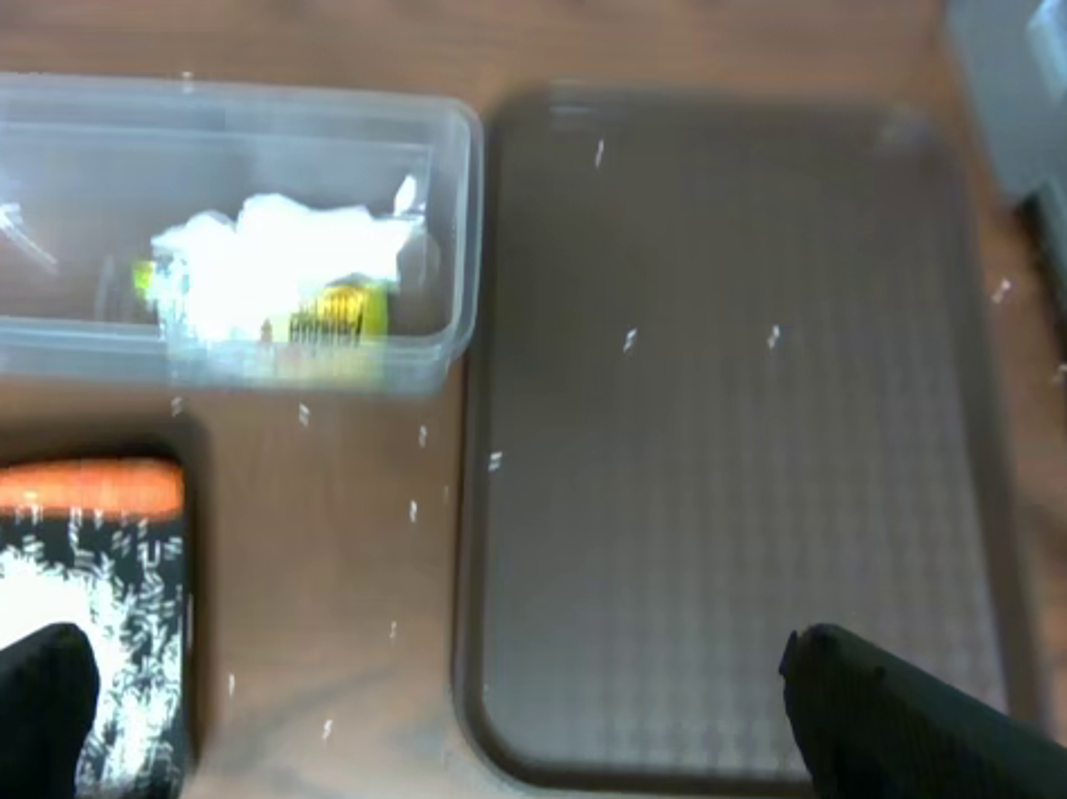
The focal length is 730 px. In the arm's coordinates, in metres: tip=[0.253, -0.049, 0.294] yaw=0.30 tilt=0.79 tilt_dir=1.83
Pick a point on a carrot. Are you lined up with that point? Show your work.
Carrot: at (113, 485)
Spot straight below the gripper: (419, 660)
Gap right in the image: about -0.156 m
Gap up in the image: about 0.082 m
Image right, in the arm's axes = (cos(yaw), sin(yaw)) = (cos(0.30), sin(0.30)) = (0.955, 0.296)
Image up, in the arm's axes = (-sin(yaw), cos(yaw)) = (-0.296, 0.955)
Move = gap right * image right + gap up * image up = -0.156 * (0.955, 0.296) + 0.082 * (-0.296, 0.955) = (-0.173, 0.032) m
Goal = tip + move = (0.253, -0.049) + (-0.173, 0.032) = (0.080, -0.017) m
Distance to move = sqrt((-0.173)^2 + 0.032^2) = 0.176 m
Lined up (within 0.02 m)? 0.176 >= 0.02, so no
